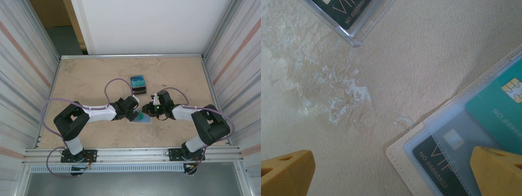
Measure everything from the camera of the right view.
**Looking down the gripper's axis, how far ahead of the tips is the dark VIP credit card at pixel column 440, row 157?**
0.006 m.

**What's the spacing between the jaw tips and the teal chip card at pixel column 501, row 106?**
0.070 m.

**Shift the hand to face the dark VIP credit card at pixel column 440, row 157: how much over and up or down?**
0.032 m to the right and 0.008 m down.

